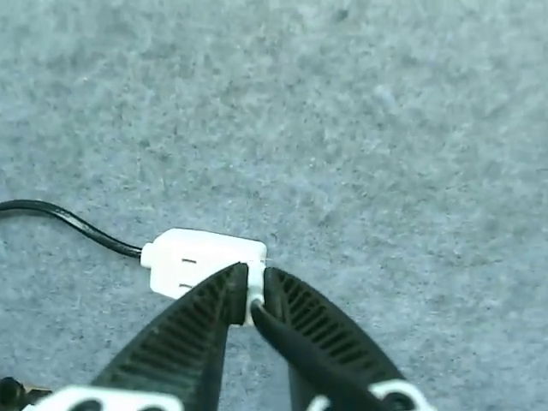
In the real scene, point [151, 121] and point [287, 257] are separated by 0.088 meters, point to point.
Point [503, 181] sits 0.165 meters from the camera.
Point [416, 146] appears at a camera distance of 0.165 meters.
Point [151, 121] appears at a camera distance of 0.174 meters.
